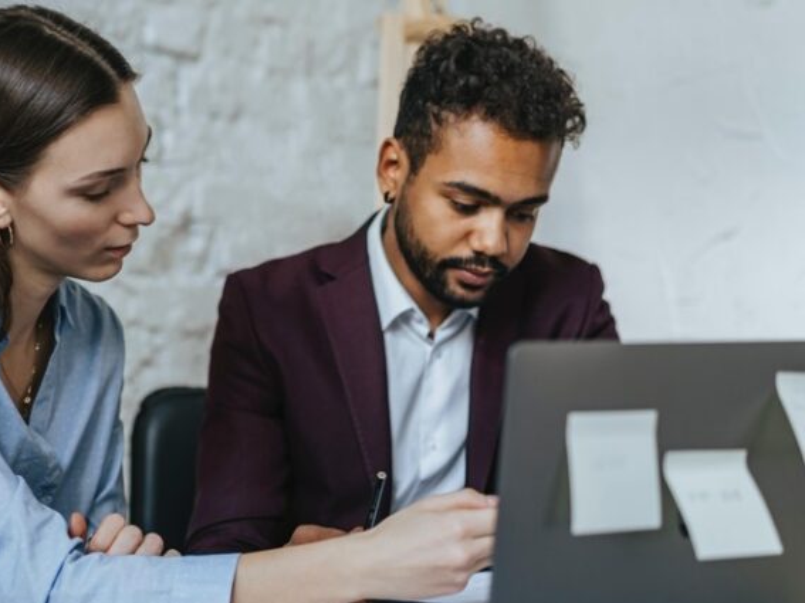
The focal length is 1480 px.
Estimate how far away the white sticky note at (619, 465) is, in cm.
105.0
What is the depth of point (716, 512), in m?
1.13
